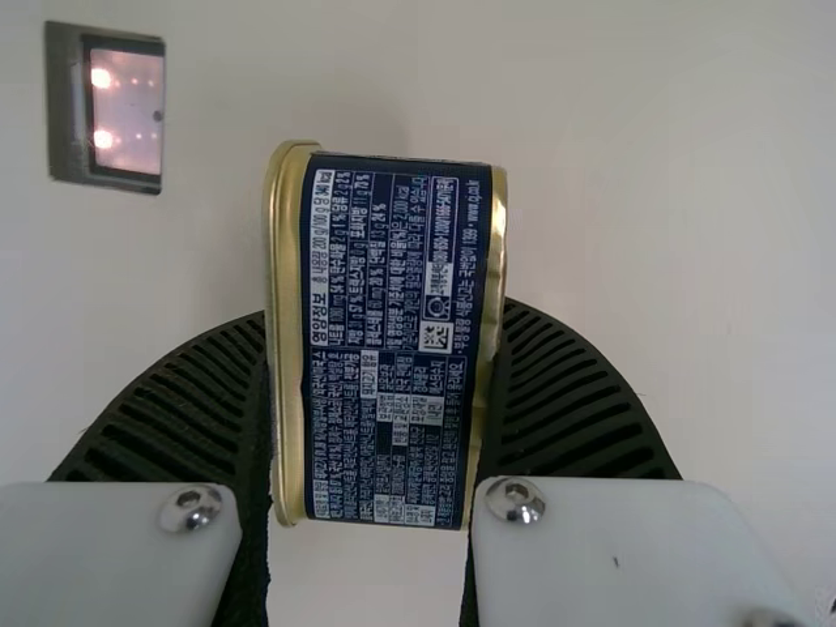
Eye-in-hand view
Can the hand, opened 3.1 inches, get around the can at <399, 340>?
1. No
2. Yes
2. Yes

